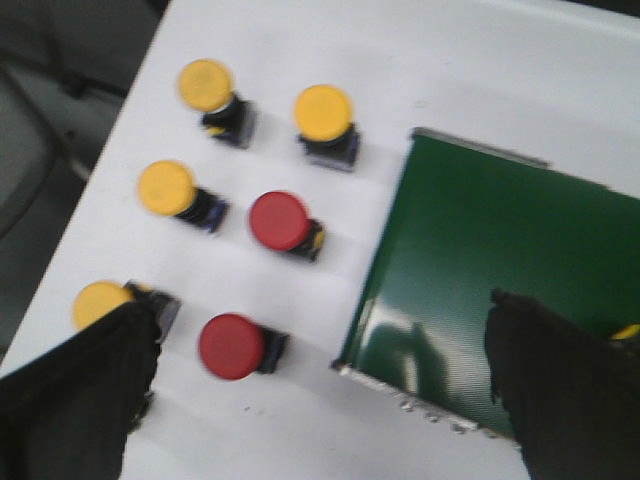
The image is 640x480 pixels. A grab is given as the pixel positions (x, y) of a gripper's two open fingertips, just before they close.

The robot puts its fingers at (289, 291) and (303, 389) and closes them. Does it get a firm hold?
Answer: No

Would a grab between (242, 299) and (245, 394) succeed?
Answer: Yes

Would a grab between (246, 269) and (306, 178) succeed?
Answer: Yes

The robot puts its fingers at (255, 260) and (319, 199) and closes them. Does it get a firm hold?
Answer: Yes

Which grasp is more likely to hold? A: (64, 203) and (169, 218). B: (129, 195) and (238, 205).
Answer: B

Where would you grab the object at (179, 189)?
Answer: [[158, 235], [208, 165]]

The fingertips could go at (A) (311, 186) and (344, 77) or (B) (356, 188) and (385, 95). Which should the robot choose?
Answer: A

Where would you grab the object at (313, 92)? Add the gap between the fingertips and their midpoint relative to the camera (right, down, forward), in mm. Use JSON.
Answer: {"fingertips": [[286, 143], [369, 118]], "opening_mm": 59, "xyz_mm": [5, -59, 334]}

